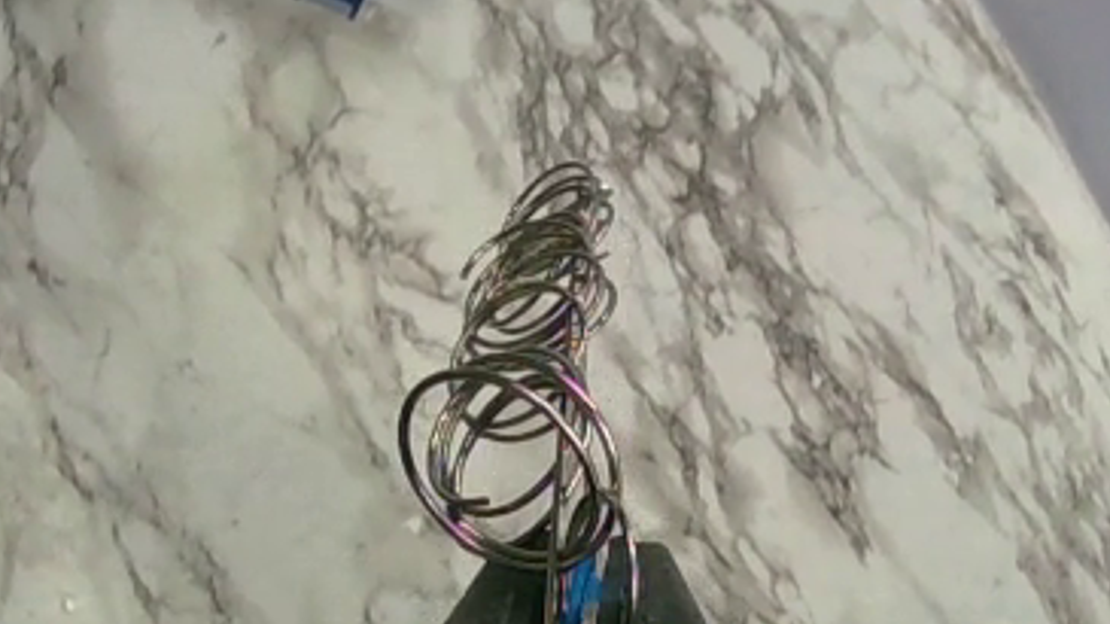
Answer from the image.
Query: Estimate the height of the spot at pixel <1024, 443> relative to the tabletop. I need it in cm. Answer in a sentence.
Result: Relative to the tabletop, the height of the spot at pixel <1024, 443> is 0.0 centimetres.
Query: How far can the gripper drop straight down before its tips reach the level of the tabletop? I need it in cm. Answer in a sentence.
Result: To bring its tips level with the tabletop, the hand must descend 26.6 centimetres.
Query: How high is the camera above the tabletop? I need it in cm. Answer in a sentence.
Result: The camera is 39.1 centimetres above the tabletop.
